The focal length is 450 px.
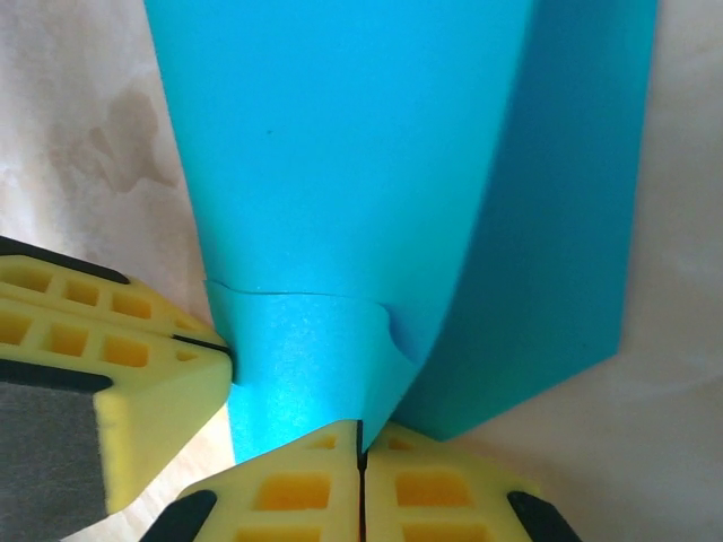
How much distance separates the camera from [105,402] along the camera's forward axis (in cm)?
8.6

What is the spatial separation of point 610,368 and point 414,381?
3.4 centimetres

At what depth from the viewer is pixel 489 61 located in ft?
0.201

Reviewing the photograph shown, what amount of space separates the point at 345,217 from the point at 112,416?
6.1cm

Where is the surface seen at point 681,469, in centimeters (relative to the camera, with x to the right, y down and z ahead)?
(4.6, 2.8, 6.4)

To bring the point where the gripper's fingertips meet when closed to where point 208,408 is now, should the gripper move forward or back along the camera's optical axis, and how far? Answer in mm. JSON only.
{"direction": "forward", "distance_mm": 23}

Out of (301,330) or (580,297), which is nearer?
(580,297)

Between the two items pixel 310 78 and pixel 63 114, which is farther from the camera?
pixel 63 114

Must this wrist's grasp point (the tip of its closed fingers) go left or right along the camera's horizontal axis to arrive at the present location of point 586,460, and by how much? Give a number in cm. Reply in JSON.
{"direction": "right", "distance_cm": 3.6}

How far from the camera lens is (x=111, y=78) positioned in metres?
0.123

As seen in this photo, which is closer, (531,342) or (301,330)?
(531,342)

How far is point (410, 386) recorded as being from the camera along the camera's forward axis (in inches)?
3.38

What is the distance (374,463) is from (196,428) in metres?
0.062

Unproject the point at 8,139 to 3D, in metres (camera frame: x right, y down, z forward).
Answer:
(-0.144, -0.056, 0.179)

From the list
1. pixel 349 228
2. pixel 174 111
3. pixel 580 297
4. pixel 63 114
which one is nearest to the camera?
pixel 580 297

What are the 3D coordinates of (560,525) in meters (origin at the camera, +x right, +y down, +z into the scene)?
(0.025, 0.032, 0.056)

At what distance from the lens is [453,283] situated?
0.244 feet

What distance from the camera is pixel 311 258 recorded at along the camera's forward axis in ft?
0.304

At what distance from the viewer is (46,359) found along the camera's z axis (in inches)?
3.36

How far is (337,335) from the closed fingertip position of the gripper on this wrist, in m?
0.023

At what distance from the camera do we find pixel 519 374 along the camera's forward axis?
0.073 m

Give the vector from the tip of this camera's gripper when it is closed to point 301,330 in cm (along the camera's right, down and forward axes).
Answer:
(-1.4, -2.3, 0.7)

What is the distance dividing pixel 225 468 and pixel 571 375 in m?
0.120

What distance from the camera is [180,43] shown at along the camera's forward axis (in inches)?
3.92

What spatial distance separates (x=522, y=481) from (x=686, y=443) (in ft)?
0.077

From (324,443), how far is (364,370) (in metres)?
0.017

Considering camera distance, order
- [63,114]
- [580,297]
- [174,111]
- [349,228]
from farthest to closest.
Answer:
[63,114] → [174,111] → [349,228] → [580,297]
